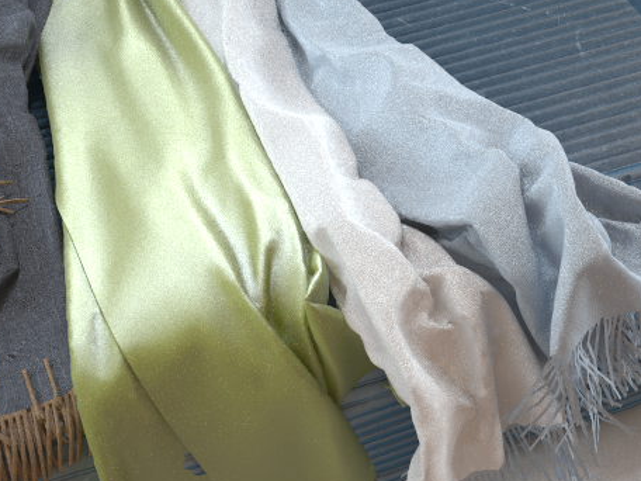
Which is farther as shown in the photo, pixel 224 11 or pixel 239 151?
pixel 224 11

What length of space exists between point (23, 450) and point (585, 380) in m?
0.67

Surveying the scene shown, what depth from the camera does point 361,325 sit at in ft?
4.57

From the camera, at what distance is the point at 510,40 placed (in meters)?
1.81

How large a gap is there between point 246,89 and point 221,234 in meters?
0.27

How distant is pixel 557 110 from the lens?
1669 millimetres

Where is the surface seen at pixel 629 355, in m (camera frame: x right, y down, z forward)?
(0.38, 0.14, 1.50)

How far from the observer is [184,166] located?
1.56 metres

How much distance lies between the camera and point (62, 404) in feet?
4.76

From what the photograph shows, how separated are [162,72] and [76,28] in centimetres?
23

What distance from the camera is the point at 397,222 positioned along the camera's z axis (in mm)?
1460

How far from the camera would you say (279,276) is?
143cm

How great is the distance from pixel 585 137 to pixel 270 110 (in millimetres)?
421

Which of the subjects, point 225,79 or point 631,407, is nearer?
point 631,407

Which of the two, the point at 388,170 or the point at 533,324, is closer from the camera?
the point at 533,324

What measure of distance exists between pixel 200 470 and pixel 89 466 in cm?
12

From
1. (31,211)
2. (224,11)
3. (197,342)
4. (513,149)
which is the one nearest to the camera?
(197,342)

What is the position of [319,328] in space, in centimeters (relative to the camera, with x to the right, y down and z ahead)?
(0, 10, 139)

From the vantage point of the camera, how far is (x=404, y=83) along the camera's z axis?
1608mm

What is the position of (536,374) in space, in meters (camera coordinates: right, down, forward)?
(0.25, 0.15, 1.43)

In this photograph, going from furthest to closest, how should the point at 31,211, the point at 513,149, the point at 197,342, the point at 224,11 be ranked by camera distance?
1. the point at 224,11
2. the point at 31,211
3. the point at 513,149
4. the point at 197,342

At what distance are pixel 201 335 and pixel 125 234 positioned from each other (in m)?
0.18

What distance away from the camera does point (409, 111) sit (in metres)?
1.57
